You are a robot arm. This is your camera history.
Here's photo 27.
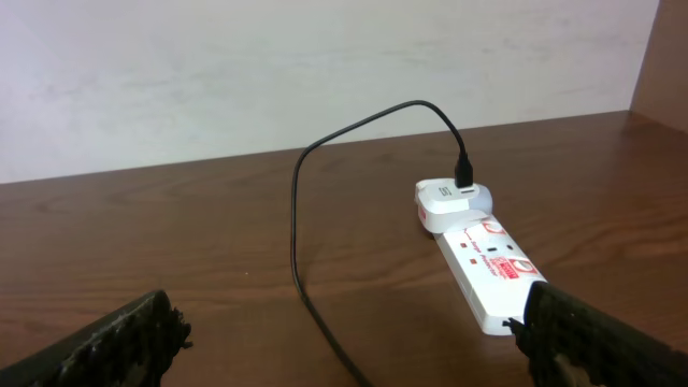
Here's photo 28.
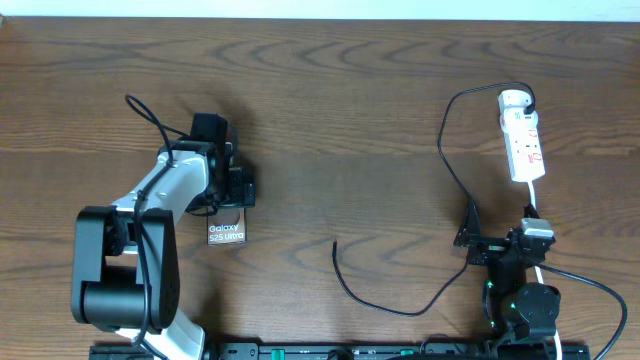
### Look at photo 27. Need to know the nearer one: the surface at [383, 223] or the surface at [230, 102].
Pretty sure it's the surface at [383, 223].

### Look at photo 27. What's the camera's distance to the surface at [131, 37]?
The camera is 0.507 meters from the surface at [131, 37].

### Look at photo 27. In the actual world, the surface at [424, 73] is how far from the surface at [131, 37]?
About 0.448 meters apart.

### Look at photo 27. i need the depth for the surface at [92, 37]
That's 0.503 meters.

